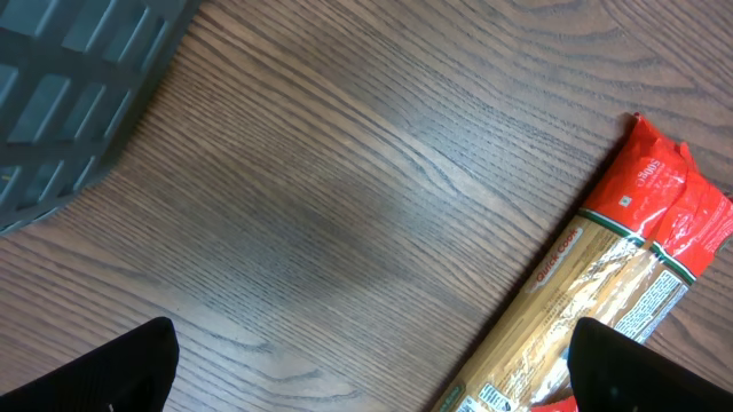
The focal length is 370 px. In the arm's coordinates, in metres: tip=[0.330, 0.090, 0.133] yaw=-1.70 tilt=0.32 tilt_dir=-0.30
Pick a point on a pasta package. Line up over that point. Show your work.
Pasta package: pixel (643, 238)
Spot straight below the gripper: (354, 230)
Offset right in the image ≈ 0.170 m
Offset up in the image ≈ 0.001 m
Image right, in the arm's axes = (cos(yaw), sin(yaw)) = (cos(-1.70), sin(-1.70)) = (-0.129, -0.992)
Image up, in the arm's axes = (-sin(yaw), cos(yaw)) = (0.992, -0.129)
Move = offset right · image right + offset up · image up = 0.170 · (-0.129, -0.992) + 0.001 · (0.992, -0.129) = (-0.021, -0.169) m
New position = tip + move = (0.330, 0.090) + (-0.021, -0.169) = (0.309, -0.079) m
Length of the move = √((-0.021)² + (-0.169)²) = 0.170 m
Lined up before the move (within 0.02 m)? 0.170 ≥ 0.02, so no
